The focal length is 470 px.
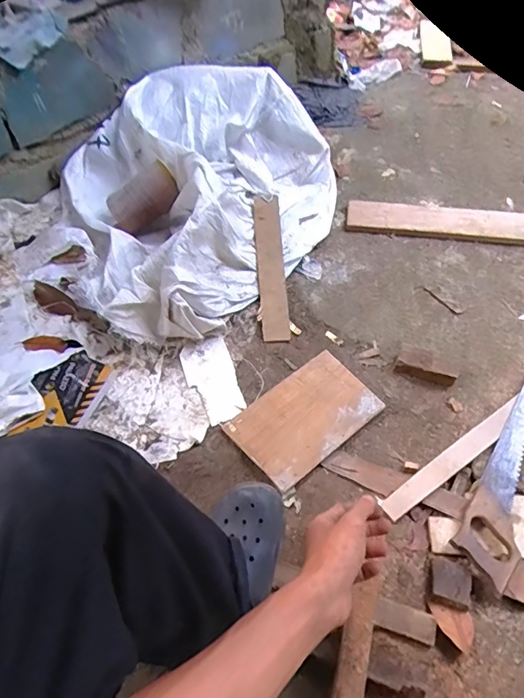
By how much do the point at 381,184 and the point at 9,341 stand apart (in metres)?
1.04

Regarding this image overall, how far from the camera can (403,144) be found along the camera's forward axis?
4.890 feet

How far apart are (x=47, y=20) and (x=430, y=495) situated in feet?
5.03

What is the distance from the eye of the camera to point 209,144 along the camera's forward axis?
1.30m

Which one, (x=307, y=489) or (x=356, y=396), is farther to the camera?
(x=356, y=396)

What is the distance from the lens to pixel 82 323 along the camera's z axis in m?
1.05

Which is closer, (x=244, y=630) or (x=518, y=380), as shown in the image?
(x=244, y=630)

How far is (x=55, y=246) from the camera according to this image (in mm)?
1176

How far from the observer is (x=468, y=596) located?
2.354ft

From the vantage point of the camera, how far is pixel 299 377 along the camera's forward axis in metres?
0.96

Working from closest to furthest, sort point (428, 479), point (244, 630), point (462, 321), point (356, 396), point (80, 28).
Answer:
point (244, 630)
point (428, 479)
point (356, 396)
point (462, 321)
point (80, 28)

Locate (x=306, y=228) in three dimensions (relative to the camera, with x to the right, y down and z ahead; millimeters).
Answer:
(114, -309, 1219)

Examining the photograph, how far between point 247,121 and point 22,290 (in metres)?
0.73

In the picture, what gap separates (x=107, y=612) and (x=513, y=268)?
113.3 centimetres

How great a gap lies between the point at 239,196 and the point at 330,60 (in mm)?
934

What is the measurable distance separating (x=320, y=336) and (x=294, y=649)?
0.71 meters

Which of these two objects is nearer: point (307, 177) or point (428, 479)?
point (428, 479)

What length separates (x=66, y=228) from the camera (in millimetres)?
1206

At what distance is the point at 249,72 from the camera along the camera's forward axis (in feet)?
4.24

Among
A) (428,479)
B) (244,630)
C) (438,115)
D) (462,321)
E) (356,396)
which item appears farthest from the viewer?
(438,115)

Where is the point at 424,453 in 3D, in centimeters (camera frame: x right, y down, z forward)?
(29.8, 19.2, 86.8)

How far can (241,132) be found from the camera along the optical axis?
1.29m

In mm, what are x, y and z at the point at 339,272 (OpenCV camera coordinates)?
(187, -184, 1139)
